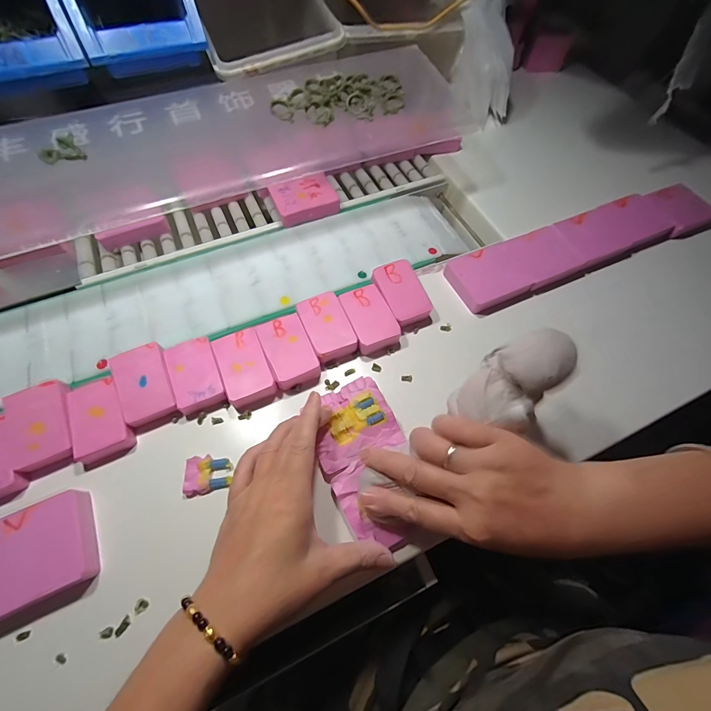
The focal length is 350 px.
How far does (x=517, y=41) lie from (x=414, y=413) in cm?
72.6

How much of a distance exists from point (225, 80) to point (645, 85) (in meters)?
0.864

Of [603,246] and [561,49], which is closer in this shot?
[603,246]

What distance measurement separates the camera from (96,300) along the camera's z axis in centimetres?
37.9

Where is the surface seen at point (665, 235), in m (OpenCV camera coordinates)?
(0.411, -0.160, 0.460)

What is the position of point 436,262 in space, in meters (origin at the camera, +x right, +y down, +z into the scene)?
(0.101, -0.115, 0.431)

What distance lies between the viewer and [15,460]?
29.2cm

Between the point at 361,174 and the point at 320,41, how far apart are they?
0.506 feet

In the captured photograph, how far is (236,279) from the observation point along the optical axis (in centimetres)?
39.5

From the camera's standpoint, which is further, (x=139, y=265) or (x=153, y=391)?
(x=139, y=265)

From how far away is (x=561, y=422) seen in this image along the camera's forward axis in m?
0.337

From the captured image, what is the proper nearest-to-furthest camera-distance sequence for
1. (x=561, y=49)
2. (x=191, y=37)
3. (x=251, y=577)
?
(x=251, y=577) < (x=191, y=37) < (x=561, y=49)

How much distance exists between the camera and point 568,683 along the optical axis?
19.0 cm

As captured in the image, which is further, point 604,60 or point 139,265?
point 604,60

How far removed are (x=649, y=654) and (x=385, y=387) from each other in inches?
9.56

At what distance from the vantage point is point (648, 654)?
189mm

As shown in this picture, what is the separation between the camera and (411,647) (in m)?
0.298

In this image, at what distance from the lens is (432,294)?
16.08 inches

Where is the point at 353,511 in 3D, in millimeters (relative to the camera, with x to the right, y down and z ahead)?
(-1, 129, 287)

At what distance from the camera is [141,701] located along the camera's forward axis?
0.177 metres

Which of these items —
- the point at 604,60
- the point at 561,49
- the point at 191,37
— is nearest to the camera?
the point at 191,37

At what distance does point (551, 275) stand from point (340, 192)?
0.293 m

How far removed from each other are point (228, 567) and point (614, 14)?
3.925 feet
